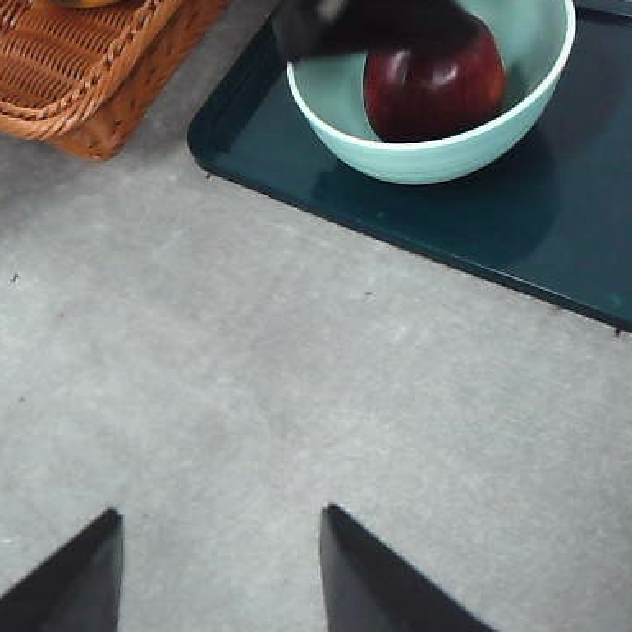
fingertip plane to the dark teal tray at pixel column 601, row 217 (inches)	8.5
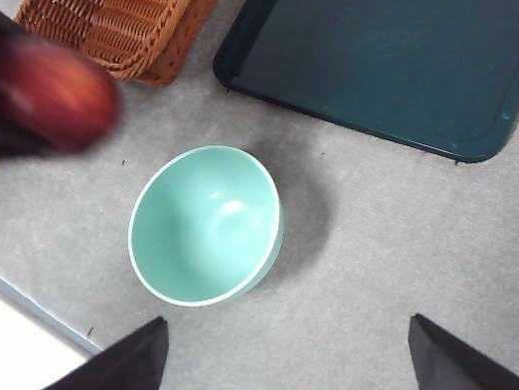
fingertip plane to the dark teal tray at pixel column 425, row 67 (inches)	10.9
